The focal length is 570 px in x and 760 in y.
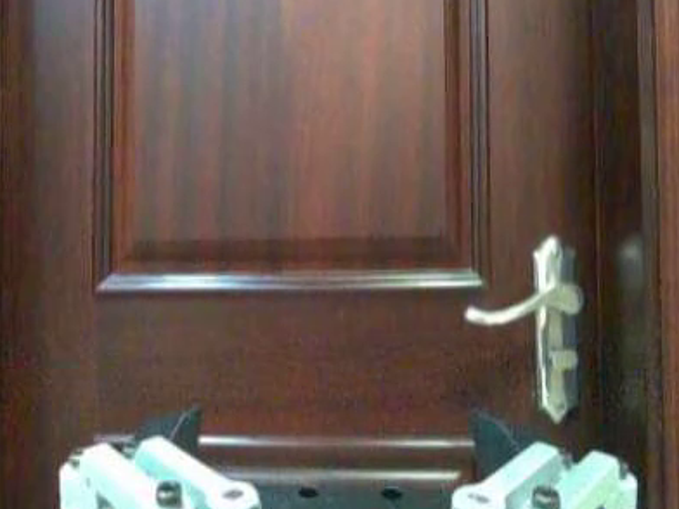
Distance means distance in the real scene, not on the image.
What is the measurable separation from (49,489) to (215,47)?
431mm

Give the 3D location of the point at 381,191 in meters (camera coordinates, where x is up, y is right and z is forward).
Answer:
(0.054, 0.047, 0.640)

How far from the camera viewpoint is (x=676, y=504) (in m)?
0.522

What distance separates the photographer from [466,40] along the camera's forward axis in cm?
63.9

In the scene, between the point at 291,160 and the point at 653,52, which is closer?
the point at 653,52

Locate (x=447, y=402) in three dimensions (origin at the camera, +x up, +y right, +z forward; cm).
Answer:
(-12.3, 11.9, 63.6)

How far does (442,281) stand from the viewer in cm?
63.7

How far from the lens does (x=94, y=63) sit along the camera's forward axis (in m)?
0.644

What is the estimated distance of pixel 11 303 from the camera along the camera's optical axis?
0.640 m

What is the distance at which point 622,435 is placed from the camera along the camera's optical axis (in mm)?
579

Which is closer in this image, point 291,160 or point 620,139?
point 620,139

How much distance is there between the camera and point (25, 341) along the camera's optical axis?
64.1 centimetres

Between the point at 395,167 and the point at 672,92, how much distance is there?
0.269 meters

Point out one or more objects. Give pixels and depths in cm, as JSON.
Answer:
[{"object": "dark door", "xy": [286, 128], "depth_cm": 64.3}]

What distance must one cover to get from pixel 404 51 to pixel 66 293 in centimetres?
44.5

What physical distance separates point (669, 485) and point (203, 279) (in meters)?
0.487

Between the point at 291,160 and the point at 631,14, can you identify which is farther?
the point at 291,160

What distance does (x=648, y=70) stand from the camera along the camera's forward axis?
53.9cm
